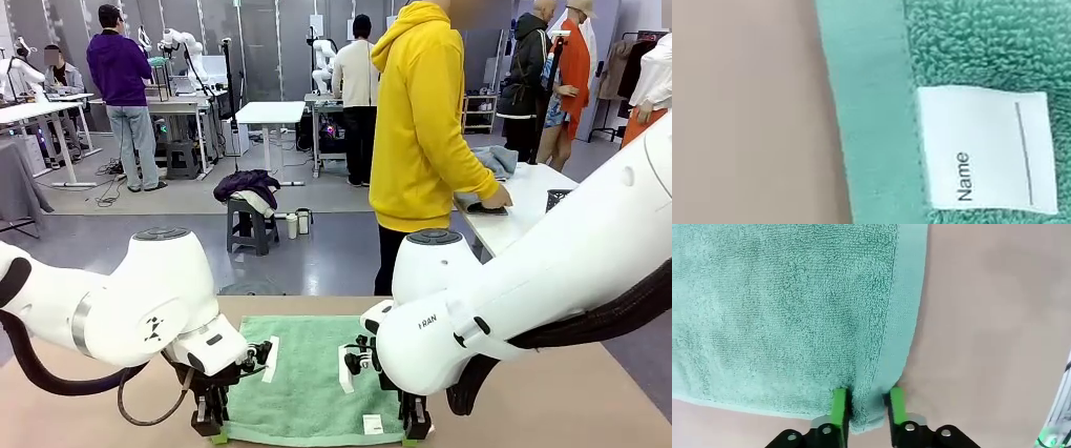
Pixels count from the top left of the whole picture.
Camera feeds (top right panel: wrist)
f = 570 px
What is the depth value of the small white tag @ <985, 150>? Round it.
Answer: 13 cm.
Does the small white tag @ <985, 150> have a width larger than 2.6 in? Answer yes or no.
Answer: No.
